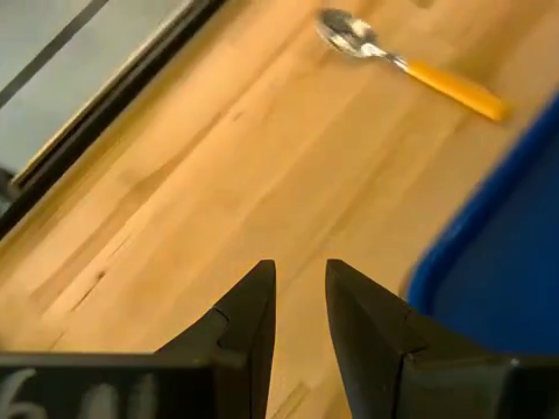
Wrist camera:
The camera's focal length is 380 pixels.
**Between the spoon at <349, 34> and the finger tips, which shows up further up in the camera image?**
In the camera image, the spoon at <349, 34> appears further up.

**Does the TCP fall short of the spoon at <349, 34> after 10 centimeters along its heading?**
yep

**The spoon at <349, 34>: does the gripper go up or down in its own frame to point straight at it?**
The gripper should go up.

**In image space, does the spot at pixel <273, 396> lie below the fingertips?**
Yep.

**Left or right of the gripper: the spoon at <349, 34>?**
Hmm, right.

